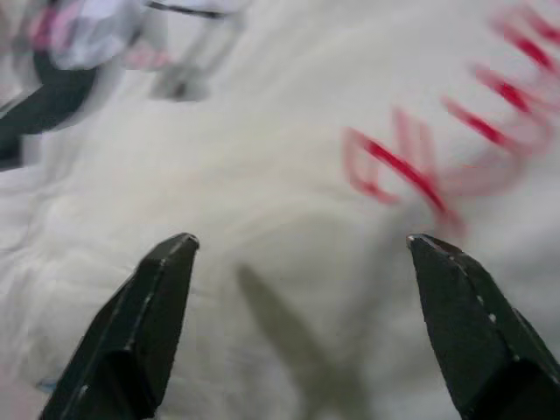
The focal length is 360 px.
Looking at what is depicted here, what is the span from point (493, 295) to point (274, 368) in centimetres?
8.2

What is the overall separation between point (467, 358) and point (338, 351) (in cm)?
5.3

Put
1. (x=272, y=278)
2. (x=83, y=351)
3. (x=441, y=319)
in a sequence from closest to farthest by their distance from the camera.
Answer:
(x=83, y=351), (x=441, y=319), (x=272, y=278)

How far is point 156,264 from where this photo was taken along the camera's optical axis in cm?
8.3

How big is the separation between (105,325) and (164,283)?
0.015m

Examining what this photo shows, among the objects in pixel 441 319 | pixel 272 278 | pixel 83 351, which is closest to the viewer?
pixel 83 351

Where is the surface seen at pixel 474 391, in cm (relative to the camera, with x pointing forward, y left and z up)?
(7.4, -4.0, -3.8)

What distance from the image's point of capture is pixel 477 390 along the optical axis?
0.073 m

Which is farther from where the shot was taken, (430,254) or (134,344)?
(430,254)

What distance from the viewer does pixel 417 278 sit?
0.337ft

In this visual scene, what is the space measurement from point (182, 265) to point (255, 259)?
0.123 ft

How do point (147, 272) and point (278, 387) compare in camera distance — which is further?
point (278, 387)

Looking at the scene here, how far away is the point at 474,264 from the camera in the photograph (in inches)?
3.27

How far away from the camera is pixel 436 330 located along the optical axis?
0.089 m

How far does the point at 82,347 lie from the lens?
0.213 ft

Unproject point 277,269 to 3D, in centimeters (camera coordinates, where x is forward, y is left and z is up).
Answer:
(12.5, 0.2, -2.1)

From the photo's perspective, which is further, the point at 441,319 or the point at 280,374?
the point at 280,374

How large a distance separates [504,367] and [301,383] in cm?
7.6

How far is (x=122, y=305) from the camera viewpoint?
2.84 inches

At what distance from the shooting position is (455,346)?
0.266ft

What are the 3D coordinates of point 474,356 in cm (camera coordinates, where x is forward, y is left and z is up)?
(7.5, -4.0, -3.1)

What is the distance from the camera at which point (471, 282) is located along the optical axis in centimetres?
7.8
